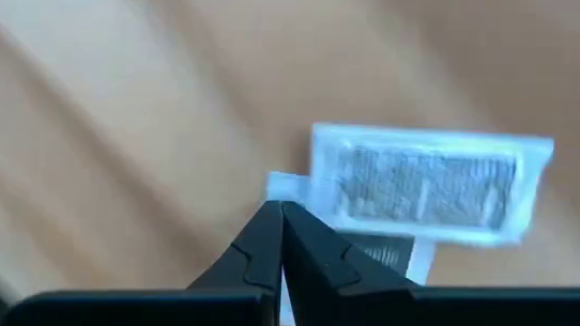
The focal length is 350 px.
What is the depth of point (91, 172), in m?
0.13
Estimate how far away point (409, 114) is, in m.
0.11
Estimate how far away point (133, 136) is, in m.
0.13
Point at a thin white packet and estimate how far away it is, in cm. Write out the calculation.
Location: (424, 184)
Opposite edges: (311, 179), (535, 192)
Apparent size = sqrt((535 - 311)**2 + (192 - 179)**2) = 224 px
Actual size ~ 6.6 cm
Distance from the camera = focal length * actual size / apparent size = 350 * 6.6 / 224 = 10.3 cm
